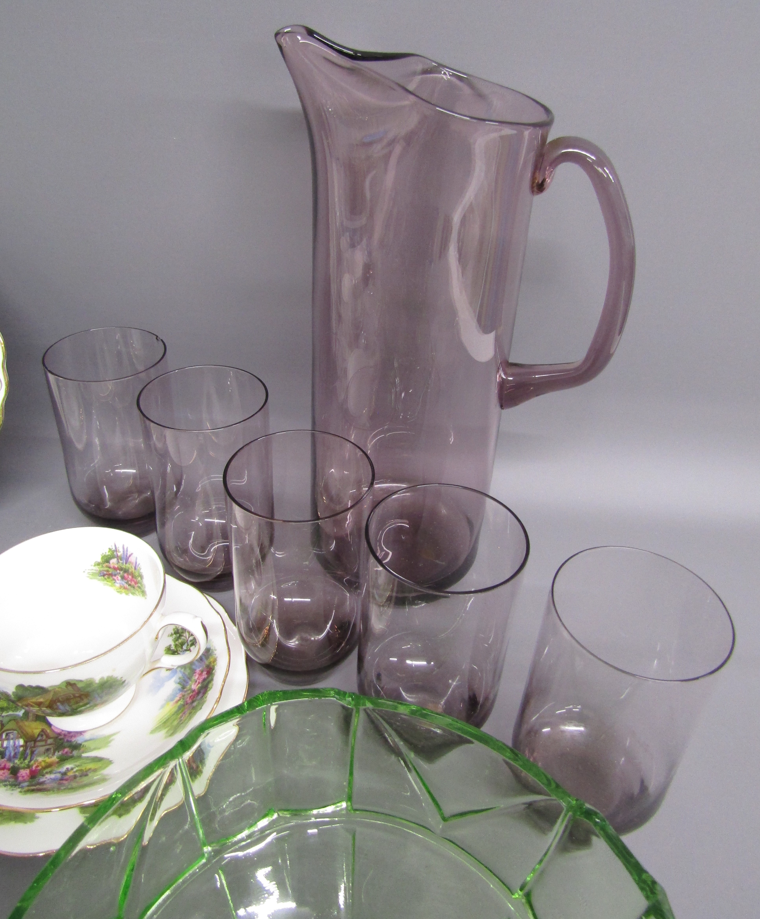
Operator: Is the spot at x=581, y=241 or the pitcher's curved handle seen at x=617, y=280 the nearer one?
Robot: the pitcher's curved handle seen at x=617, y=280
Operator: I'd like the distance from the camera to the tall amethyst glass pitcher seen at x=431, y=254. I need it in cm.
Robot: 42.2 cm
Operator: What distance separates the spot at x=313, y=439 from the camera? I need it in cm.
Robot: 47.6 cm
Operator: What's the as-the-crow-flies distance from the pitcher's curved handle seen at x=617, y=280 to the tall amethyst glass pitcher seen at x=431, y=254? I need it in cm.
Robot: 8.5 cm
